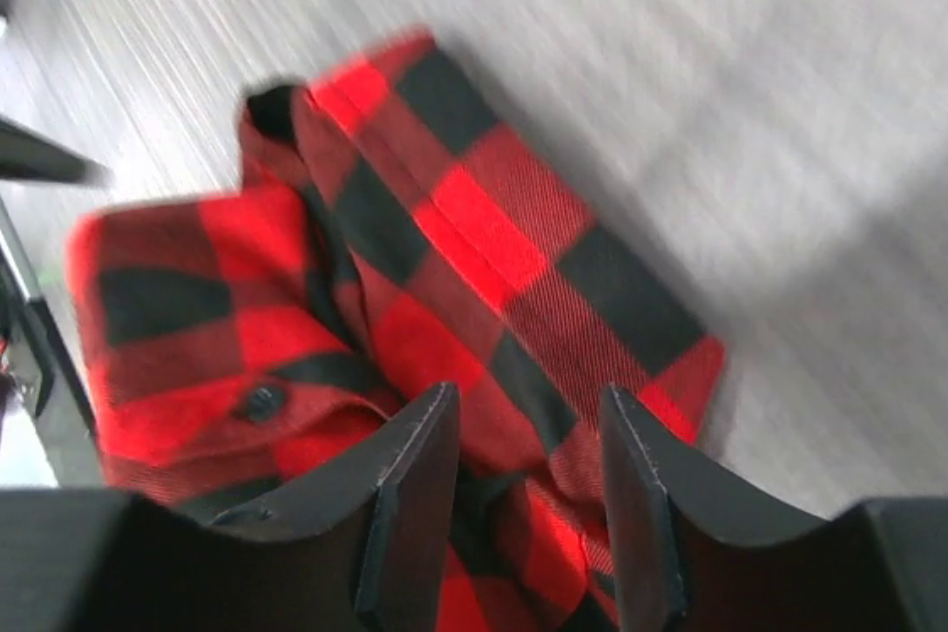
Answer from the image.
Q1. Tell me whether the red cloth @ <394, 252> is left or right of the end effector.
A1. Left

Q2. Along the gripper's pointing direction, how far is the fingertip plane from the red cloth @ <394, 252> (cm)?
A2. About 7 cm

